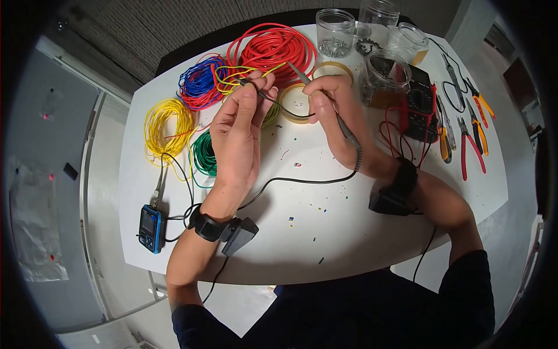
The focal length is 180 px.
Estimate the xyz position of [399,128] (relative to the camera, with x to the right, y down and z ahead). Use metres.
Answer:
(0.233, -0.086, 0.273)

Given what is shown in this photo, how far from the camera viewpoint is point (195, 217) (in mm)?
227

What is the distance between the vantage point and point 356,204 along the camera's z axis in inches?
10.76

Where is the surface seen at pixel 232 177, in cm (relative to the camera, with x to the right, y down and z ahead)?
(-5.4, 0.4, 21.3)

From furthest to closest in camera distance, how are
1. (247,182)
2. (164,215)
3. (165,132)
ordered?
1. (165,132)
2. (164,215)
3. (247,182)

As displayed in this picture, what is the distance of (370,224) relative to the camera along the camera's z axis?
0.863 feet

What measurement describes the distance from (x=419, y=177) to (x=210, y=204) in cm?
29.5

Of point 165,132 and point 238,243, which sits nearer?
point 238,243

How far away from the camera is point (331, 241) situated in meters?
0.270

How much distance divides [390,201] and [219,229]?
256 millimetres

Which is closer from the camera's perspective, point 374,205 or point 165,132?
point 374,205

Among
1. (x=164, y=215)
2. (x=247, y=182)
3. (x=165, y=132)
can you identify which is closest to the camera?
(x=247, y=182)

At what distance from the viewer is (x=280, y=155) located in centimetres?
31.4

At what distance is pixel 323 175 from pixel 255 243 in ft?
0.544

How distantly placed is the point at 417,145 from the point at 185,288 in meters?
0.500

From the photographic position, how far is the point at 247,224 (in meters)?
0.252

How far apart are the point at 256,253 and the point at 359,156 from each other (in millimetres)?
230

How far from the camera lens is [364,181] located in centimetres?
27.7

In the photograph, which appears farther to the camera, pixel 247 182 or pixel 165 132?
pixel 165 132

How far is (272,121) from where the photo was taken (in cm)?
31.9

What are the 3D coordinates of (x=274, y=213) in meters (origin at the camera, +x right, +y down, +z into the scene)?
(-0.003, 0.066, 0.299)

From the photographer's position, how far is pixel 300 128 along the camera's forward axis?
12.39 inches

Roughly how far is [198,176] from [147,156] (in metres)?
0.175
